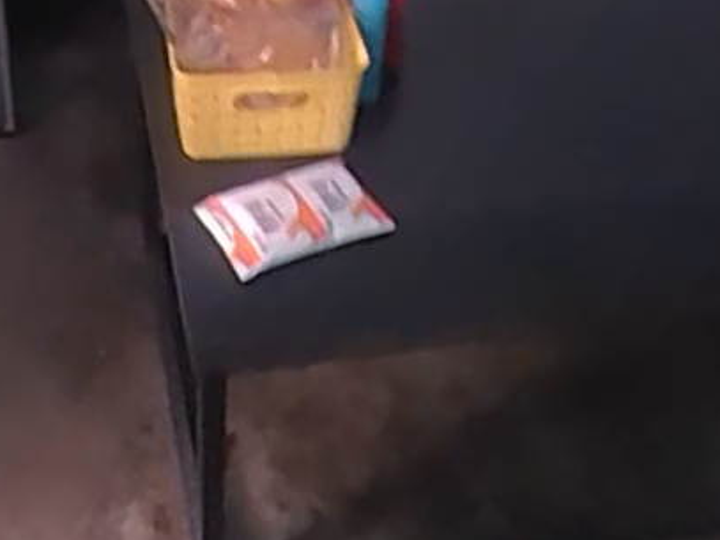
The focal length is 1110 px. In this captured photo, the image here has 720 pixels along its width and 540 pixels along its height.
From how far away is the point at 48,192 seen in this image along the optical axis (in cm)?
168.1

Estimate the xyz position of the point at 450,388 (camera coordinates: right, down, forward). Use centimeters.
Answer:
(11.9, 15.7, 150.2)

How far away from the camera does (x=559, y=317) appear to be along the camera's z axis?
1.307 m

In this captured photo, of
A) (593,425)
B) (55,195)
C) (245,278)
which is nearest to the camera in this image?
(245,278)

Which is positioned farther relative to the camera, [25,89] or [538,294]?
[25,89]

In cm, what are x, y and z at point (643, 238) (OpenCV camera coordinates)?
(30.7, -3.6, 123.3)

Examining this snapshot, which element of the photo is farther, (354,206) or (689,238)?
(689,238)

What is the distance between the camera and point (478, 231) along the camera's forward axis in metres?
1.331

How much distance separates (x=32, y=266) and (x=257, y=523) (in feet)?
1.988

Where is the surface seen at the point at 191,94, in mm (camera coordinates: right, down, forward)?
(-158, -165, 1028)

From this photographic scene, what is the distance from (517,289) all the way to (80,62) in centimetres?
81.3

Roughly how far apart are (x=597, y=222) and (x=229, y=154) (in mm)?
427

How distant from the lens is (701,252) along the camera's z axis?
3.955 ft

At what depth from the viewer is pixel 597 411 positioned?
143.1 centimetres

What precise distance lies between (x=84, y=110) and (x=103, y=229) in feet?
0.690

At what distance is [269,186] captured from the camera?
3.328ft

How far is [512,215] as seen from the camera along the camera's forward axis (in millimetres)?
1310

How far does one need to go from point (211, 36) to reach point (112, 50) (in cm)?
72.2

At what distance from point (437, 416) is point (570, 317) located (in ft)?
0.922

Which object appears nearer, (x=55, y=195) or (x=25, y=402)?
(x=25, y=402)

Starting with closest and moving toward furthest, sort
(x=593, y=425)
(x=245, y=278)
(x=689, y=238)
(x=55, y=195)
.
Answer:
1. (x=245, y=278)
2. (x=689, y=238)
3. (x=593, y=425)
4. (x=55, y=195)

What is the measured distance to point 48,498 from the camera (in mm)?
1302

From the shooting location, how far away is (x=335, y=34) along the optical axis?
1036 millimetres
